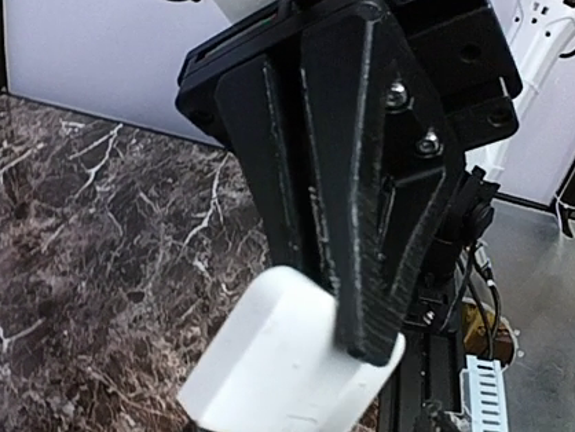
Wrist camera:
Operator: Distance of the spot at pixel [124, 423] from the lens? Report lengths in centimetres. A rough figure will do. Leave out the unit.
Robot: 33
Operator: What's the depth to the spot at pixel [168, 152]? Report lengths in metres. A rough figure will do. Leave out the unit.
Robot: 0.64
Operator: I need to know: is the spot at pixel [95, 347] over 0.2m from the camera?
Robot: Yep
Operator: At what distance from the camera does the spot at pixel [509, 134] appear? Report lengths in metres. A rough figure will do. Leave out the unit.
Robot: 0.14
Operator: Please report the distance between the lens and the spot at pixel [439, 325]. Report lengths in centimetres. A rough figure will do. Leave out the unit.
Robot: 46
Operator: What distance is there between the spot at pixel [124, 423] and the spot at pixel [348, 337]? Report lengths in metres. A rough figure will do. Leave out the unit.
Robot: 0.31
